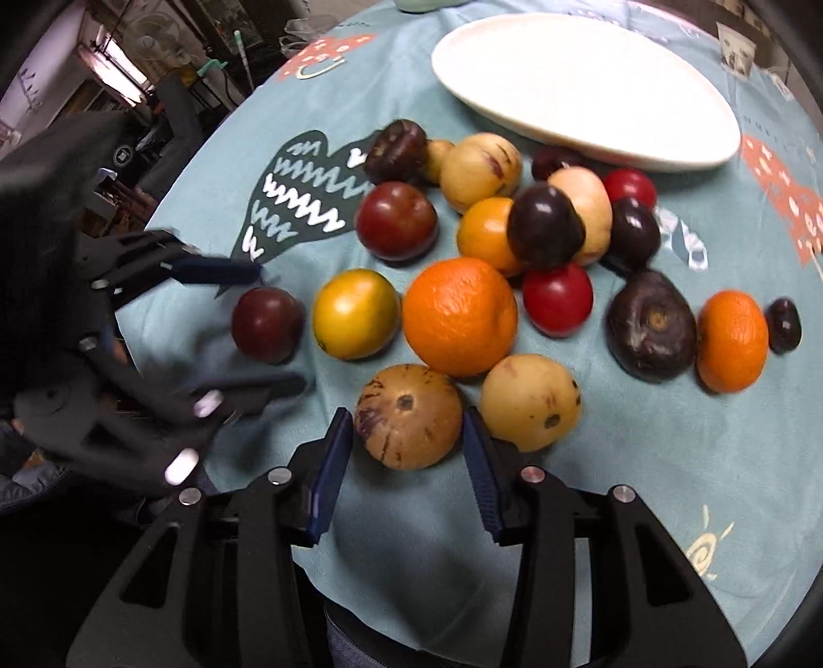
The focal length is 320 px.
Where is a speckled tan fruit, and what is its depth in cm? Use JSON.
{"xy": [408, 424], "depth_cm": 10.7}
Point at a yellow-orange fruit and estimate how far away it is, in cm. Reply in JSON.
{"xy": [355, 314], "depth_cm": 12.7}
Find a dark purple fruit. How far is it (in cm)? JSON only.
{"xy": [650, 333], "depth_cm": 9.9}
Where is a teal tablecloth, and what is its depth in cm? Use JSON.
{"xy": [643, 462], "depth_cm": 10.0}
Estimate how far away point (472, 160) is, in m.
0.12
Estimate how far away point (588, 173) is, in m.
0.11
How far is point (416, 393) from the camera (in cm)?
11.2
